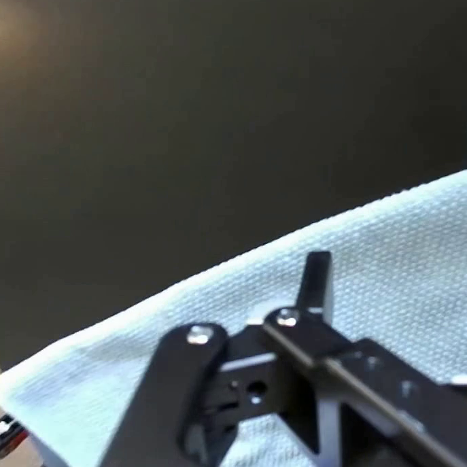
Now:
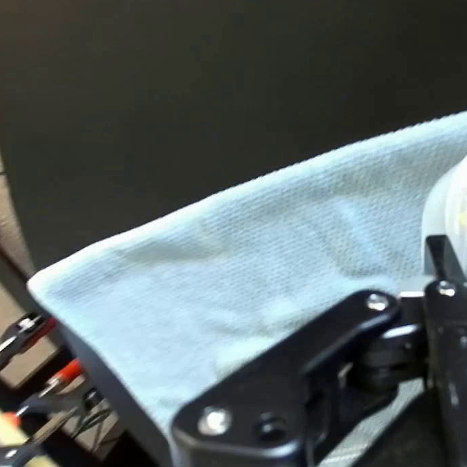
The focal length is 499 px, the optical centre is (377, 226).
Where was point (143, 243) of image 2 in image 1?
[106, 340]
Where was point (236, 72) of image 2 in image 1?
[191, 153]
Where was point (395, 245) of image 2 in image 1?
[374, 333]
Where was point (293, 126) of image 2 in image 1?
[254, 206]
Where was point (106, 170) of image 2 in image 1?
[66, 262]
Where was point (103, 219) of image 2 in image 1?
[65, 315]
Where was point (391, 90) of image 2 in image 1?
[355, 162]
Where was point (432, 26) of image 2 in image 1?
[392, 91]
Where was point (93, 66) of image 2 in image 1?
[48, 155]
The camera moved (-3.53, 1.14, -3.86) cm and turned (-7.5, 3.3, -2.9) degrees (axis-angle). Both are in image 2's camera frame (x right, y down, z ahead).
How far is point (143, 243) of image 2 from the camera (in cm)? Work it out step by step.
Match in image 1: (106, 340)
Lens distortion: small
Corrected for the turn = (106, 340) rotated by (7.5, -3.3, 2.9) degrees = (69, 261)
Shift in x = 69 - 143 = -74 px
Pixels from centre = 69 - 377 = -308 px
Depth = (focal length · move right - pixels from centre · move ahead) / shift = (499 · (-3.53) - (-308) · (-3.86)) / (-74) = (-1761.47 - 1188.88) / (-74) = -2950.35 / (-74) = 39.9 cm
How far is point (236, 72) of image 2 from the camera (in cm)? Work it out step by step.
Match in image 1: (191, 153)
Lens distortion: small
Corrected for the turn = (191, 153) rotated by (7.5, -3.3, 2.9) degrees = (157, 71)
Shift in x = 157 - 236 = -79 px
Pixels from centre = 157 - 377 = -220 px
Depth = (focal length · move right - pixels from centre · move ahead) / shift = (499 · (-3.53) - (-220) · (-3.86)) / (-79) = (-1761.47 - 849.2) / (-79) = -2610.67 / (-79) = 33.0 cm
